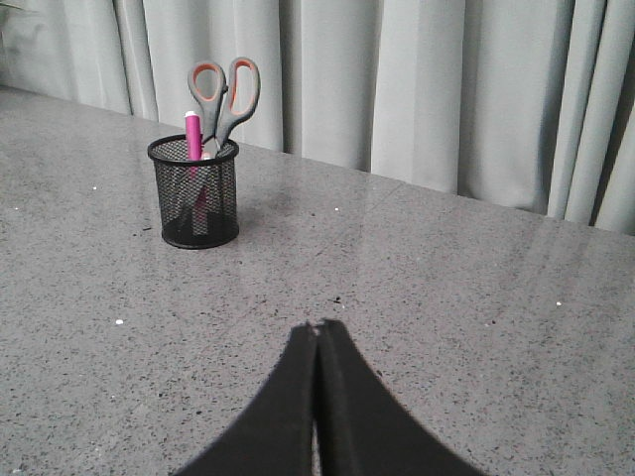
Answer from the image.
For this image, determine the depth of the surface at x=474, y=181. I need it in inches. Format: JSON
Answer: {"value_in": 26.4}
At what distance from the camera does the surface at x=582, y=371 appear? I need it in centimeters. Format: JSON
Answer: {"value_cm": 36.5}
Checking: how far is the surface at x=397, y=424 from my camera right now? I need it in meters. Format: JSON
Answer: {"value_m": 0.072}
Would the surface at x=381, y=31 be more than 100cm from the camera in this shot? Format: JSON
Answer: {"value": false}
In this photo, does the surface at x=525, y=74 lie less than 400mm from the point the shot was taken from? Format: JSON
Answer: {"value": false}
